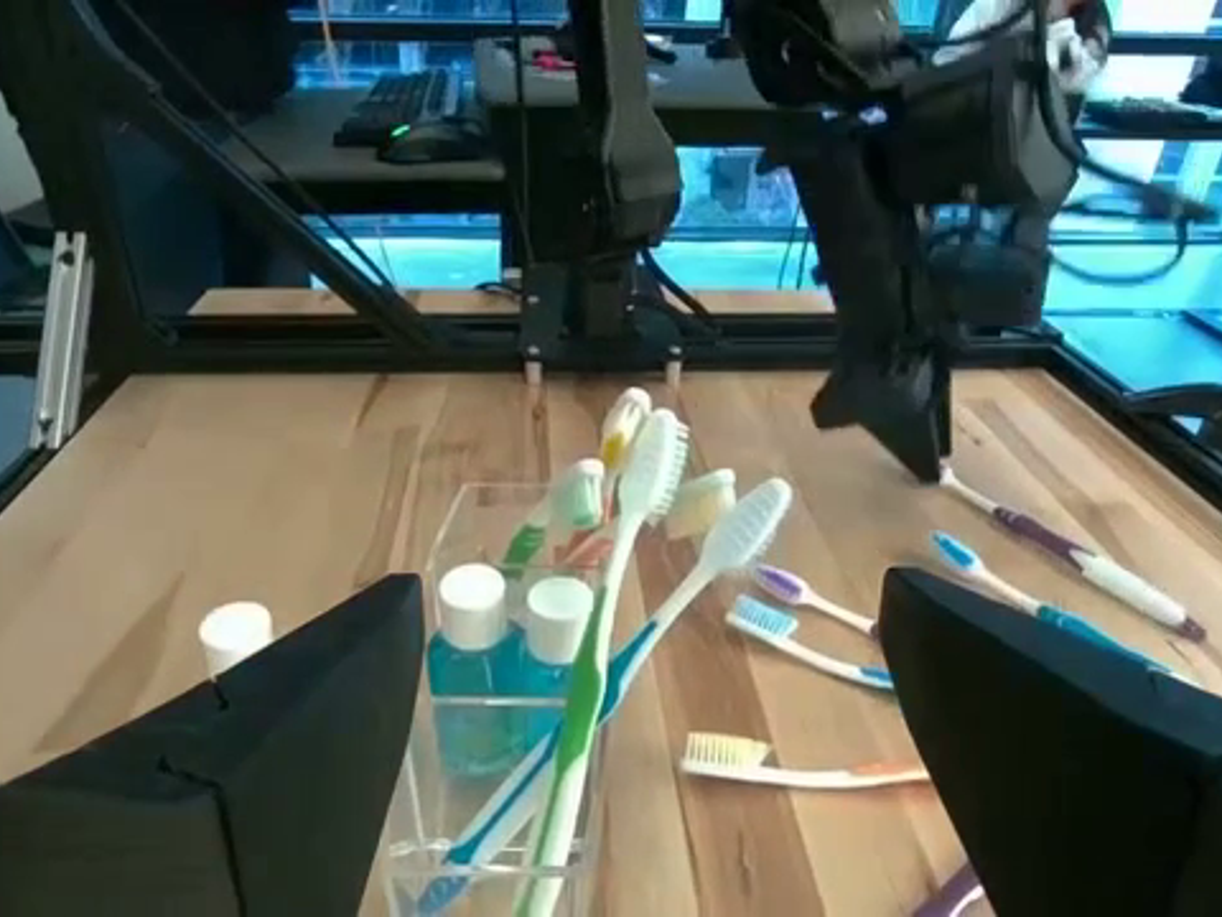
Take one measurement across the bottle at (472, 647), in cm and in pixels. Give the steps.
True size: about 7.1 cm
Endpoints: (471, 564), (476, 775)
Size in pixels = sqrt((476 - 471)^2 + (775 - 564)^2) = 211 px
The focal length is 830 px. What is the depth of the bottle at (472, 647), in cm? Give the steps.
Depth = focal length * true size / size in pixels = 830 * 7.1 / 211 = 27.9 cm
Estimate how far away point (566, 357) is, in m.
0.622
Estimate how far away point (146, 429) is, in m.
0.544
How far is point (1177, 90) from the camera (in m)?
2.339
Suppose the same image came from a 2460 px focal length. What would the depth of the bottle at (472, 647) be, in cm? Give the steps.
Depth = focal length * true size / size in pixels = 2460 * 7.1 / 211 = 82.8 cm
